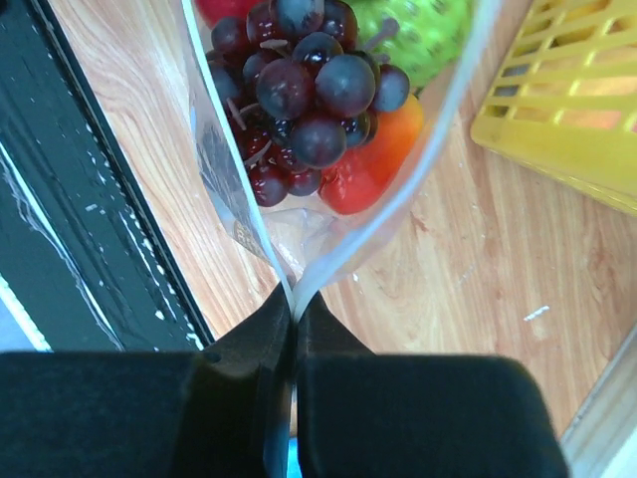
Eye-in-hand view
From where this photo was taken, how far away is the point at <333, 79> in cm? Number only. 13.3
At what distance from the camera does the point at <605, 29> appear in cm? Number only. 18.8
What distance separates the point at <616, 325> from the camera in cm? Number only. 39.1
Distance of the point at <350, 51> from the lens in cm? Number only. 15.1
